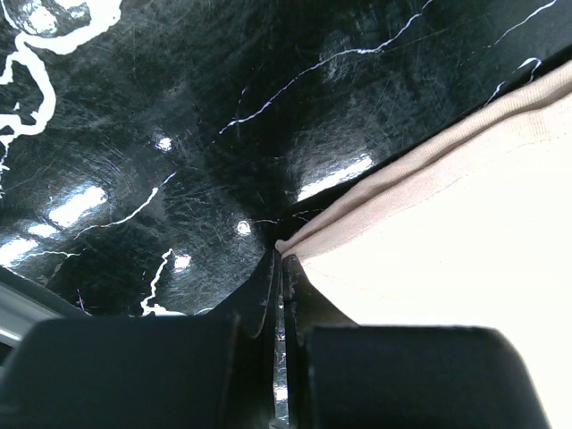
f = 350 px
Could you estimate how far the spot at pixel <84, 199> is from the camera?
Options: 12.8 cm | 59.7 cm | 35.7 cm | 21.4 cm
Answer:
12.8 cm
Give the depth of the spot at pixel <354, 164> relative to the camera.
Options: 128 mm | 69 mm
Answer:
128 mm
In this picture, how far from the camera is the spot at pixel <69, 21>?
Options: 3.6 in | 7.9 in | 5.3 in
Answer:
3.6 in
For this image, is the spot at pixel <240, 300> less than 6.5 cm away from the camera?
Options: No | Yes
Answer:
No
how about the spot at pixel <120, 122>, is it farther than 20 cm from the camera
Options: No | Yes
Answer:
No
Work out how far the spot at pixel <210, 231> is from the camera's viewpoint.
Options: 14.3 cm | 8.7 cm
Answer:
14.3 cm
